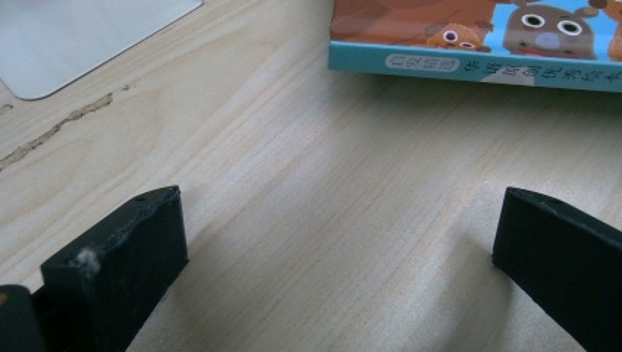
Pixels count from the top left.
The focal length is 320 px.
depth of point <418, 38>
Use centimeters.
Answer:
8.7 centimeters.
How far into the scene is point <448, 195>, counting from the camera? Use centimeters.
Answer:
10.4 centimeters.
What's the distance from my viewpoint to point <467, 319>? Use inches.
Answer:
3.4 inches.
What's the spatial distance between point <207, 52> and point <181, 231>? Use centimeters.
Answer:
8.6 centimeters.
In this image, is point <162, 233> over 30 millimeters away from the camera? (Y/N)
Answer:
Y.
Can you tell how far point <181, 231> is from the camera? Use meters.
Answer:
0.081 meters.
